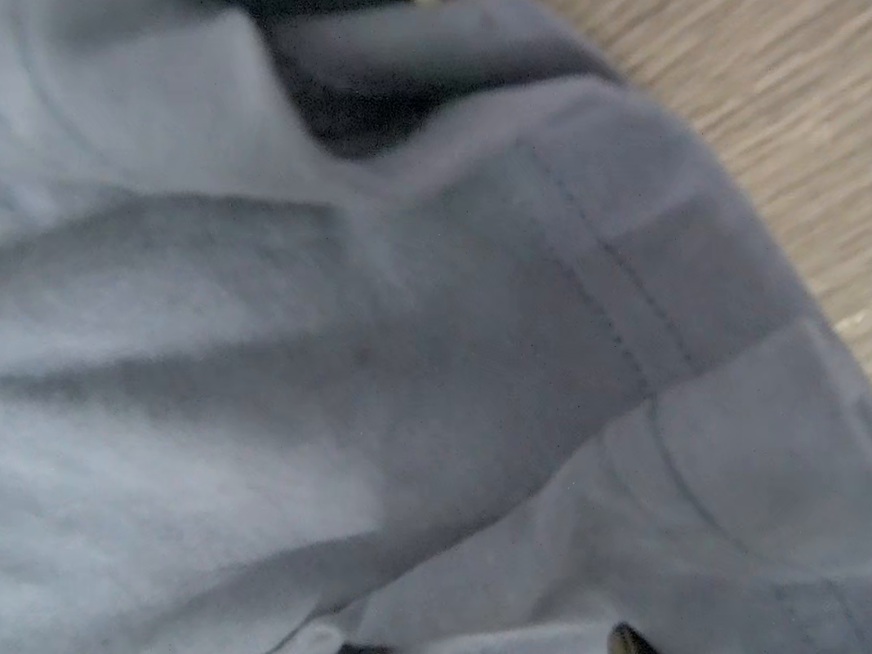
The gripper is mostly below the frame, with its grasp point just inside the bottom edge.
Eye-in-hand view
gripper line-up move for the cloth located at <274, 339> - 4 centimeters to the left and 5 centimeters up
